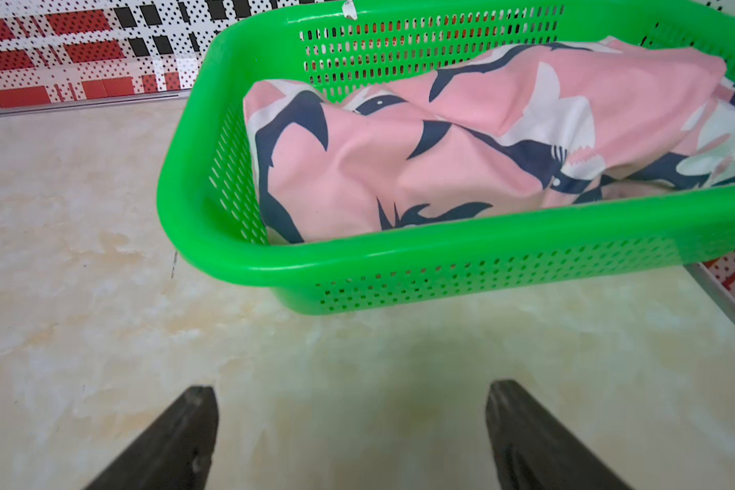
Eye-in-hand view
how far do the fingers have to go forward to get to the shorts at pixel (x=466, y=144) ~0.129 meters
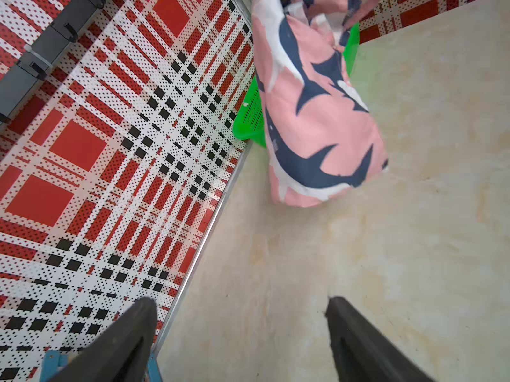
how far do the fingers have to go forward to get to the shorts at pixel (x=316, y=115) ~0.179 meters
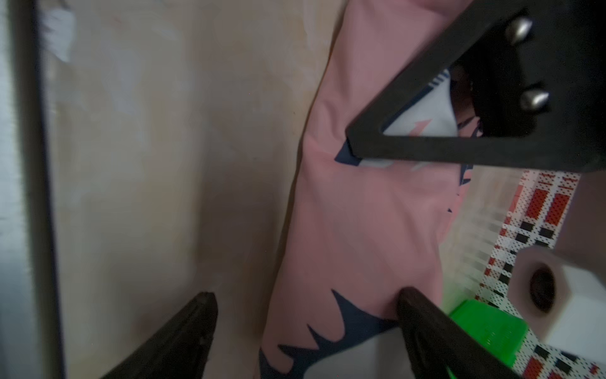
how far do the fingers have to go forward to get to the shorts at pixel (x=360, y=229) ~0.020 meters
